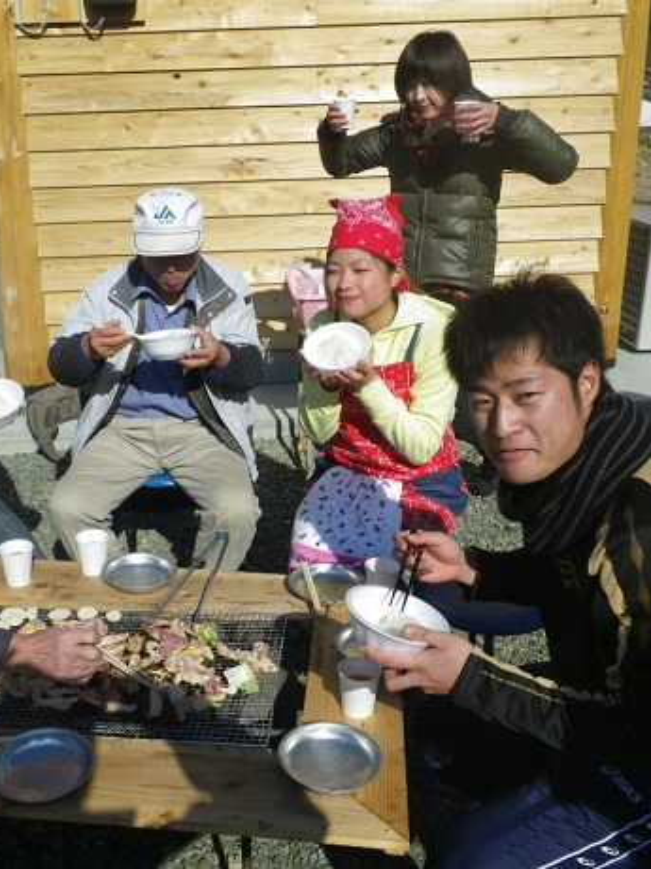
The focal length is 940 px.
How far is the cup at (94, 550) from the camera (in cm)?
208.8
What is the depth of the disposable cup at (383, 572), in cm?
196.7
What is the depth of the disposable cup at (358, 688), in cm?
160.8
